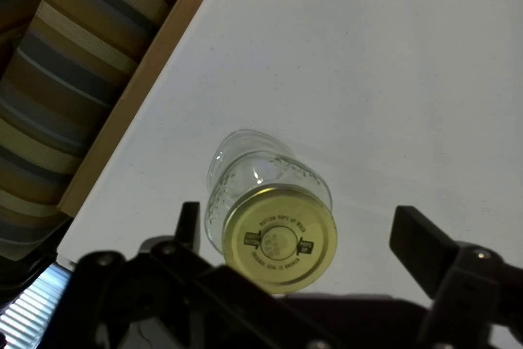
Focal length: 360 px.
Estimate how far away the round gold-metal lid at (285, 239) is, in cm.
20.8
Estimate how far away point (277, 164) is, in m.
0.22
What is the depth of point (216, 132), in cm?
36.6
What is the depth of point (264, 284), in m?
0.20
